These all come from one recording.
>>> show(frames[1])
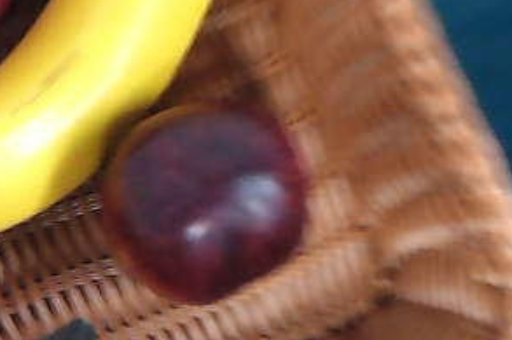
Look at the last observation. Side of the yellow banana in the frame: left.
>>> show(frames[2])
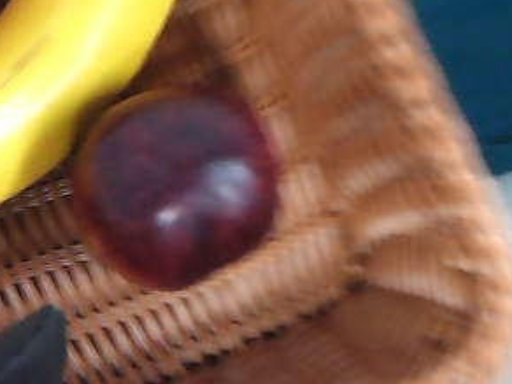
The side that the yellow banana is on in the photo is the left.
